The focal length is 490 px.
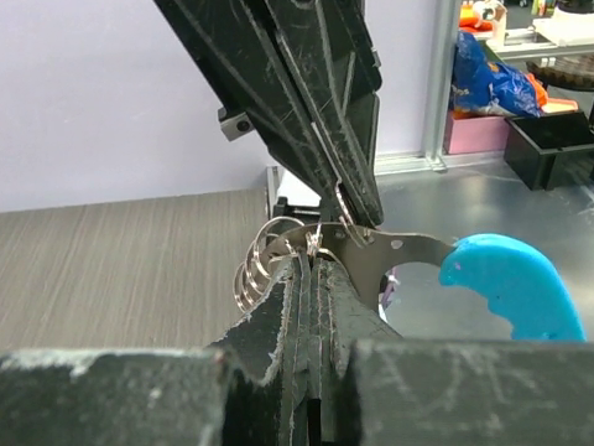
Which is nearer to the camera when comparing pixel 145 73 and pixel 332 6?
pixel 332 6

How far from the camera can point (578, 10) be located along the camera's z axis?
1155 millimetres

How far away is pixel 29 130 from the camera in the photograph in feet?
2.505

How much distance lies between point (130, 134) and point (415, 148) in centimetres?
48.1

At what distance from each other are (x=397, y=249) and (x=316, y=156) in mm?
41

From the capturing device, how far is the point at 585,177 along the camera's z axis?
2.471 feet

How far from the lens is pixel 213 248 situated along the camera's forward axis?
2.333 ft

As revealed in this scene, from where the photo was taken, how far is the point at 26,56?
69.7 cm

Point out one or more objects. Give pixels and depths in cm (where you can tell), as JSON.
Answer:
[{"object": "blue tag", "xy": [510, 291], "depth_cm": 16.2}, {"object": "keyring", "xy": [348, 214]}]

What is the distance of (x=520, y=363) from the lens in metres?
0.033

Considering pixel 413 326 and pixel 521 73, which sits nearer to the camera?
pixel 413 326

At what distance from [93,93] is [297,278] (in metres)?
0.717

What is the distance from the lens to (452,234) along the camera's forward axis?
27.34 inches

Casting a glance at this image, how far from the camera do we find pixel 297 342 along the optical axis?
0.087 metres

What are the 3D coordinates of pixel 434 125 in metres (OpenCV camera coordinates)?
(0.236, -0.166, 0.815)

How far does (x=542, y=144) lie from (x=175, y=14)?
2.604 feet

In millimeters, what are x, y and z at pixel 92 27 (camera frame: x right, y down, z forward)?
(-285, -272, 682)

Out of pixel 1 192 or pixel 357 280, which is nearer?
pixel 357 280
